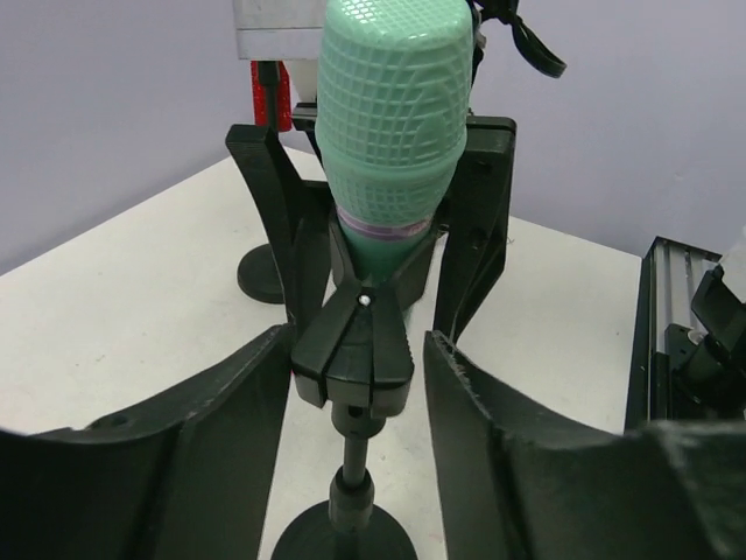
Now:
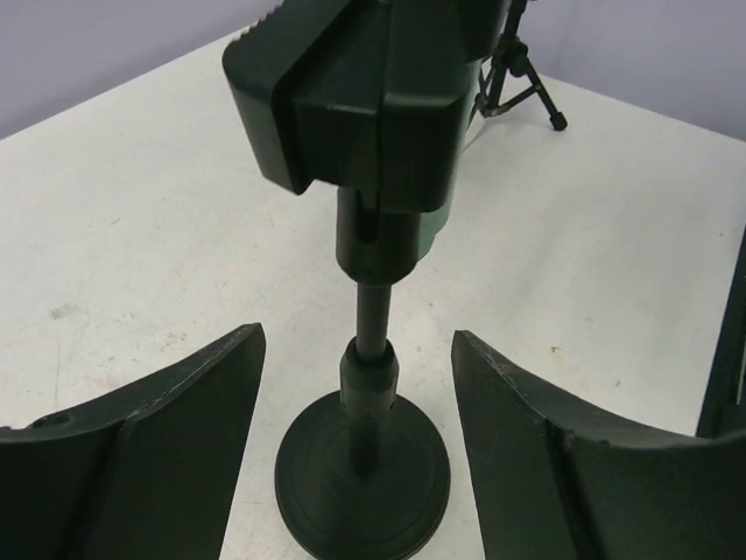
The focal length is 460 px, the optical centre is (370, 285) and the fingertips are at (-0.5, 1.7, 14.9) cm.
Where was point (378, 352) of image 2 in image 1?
[359, 480]
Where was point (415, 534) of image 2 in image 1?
out of view
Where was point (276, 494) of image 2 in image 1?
out of view
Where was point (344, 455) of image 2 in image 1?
[330, 557]
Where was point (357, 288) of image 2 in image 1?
[344, 440]
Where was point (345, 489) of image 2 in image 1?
out of view
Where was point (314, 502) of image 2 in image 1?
out of view
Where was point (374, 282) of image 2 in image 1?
[358, 438]
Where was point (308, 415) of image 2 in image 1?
[297, 525]
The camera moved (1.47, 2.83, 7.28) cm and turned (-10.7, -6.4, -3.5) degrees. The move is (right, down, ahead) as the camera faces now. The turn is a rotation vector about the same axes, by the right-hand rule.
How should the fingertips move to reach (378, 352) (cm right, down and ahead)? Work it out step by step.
Match in image 1: (359, 480)
Lens distortion: small
Corrected for the turn = (359, 480) rotated by (10.7, 6.4, 3.5) degrees = (401, 386)
Parallax in y = 386 − 352 = 34 px
Pixels from centre = 386 − 285 = 101 px
Depth = (focal length × move down − pixels from centre × move ahead) / parallax = (460 × 2.83 − 101 × 7.28) / 34 = (1301.8 − 735.28) / 34 = 566.52 / 34 = 16.7 cm
Right of the camera = (x − centre x) × depth / focal length = (378 − 370) × 16.7 / 460 = 0.3 cm
Down from the camera = (y − centre y) × depth / focal length = (352 − 285) × 16.7 / 460 = 2.4 cm
From the fingertips = (right, down, depth) − fingertips = (0.3, 2.4, 16.7) − (-0.5, 1.7, 14.9) = (0.8, 0.7, 1.8) cm
Between the fingers? maybe
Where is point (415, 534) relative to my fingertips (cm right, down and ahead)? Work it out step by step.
Match in image 1: out of view, so can't triangulate
Depth by eye ≈ 26.5 cm
Right of the camera ≈ 2.6 cm
Down from the camera ≈ 14.5 cm
From the fingertips = (right, down, depth) − fingertips = (2.6, 14.5, 26.5) − (-0.5, 1.7, 14.9) = (3.1, 12.8, 11.6) cm
Between the fingers? no
